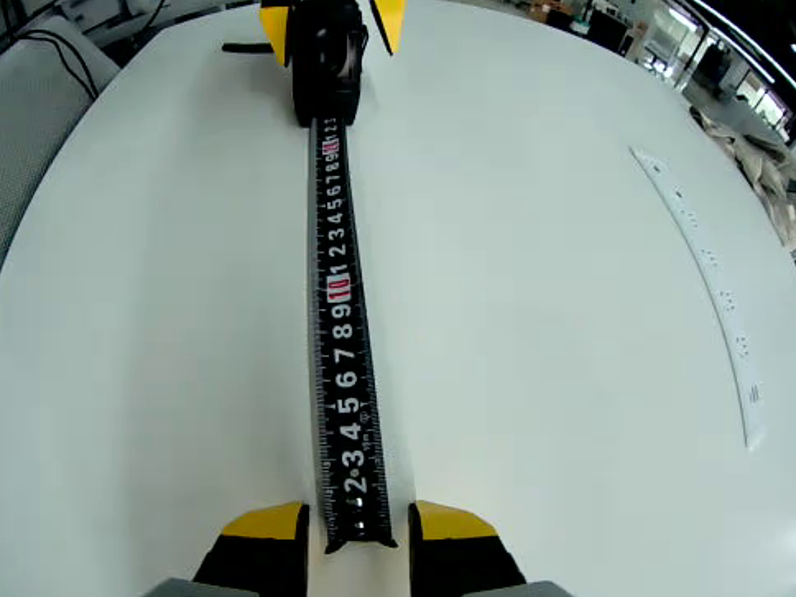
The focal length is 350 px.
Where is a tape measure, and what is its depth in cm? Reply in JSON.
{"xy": [352, 485], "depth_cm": 11.6}
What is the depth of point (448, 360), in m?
0.15
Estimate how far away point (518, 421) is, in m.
0.14
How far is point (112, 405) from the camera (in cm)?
13.5
